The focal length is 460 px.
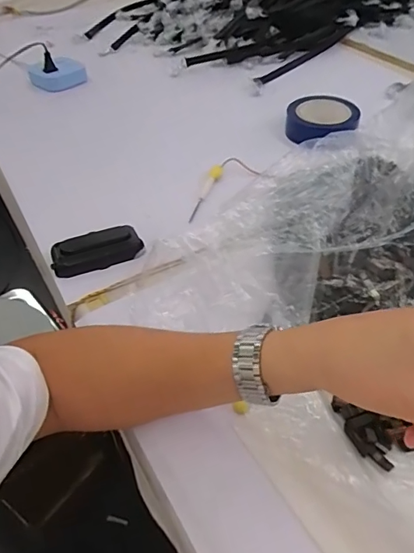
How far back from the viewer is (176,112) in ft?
3.222

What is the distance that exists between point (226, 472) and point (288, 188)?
303mm

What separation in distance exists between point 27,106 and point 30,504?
0.770 m

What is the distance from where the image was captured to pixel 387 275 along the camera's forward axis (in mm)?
416

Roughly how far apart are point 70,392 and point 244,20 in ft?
3.109

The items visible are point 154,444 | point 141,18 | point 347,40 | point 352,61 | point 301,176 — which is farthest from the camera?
point 141,18

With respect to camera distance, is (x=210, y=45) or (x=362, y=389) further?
(x=210, y=45)

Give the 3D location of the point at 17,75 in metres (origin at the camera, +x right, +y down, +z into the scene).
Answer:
(-0.376, -0.399, 0.915)

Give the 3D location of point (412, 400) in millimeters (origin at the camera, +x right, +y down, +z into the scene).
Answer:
(126, 76, 283)

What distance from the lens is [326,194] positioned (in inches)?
19.46

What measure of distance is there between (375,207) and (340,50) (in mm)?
675

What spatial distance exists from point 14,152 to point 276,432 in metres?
0.823

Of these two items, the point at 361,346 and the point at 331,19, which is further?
the point at 331,19

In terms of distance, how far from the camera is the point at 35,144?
0.971m

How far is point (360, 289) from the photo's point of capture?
0.419 metres

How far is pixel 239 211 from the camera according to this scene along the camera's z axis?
1.607 ft

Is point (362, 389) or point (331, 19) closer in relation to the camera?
point (362, 389)

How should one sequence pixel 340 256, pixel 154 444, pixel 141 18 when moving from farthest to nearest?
pixel 141 18 > pixel 340 256 > pixel 154 444

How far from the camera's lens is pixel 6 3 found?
1.303m

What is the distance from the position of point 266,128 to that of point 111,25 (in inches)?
21.14

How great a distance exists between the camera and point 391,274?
0.414 meters

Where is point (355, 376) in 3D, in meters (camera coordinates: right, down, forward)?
(0.096, 0.064, 0.298)

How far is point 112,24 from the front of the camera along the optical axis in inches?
45.71
